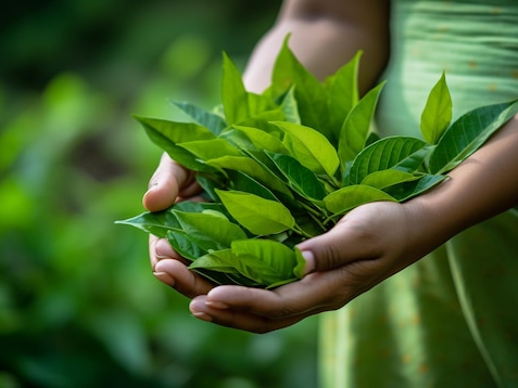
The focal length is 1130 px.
(1) Looking at this photo, is pixel <349, 48> farther from the camera than the bunch of green leaves? (Y/N)
Solution: Y
(2) please estimate depth for pixel <501, 193>
In cm, please.
Solution: 67.8
(3) What's the camera depth reading for pixel <500, 304>? In cm, please.
Solution: 77.0
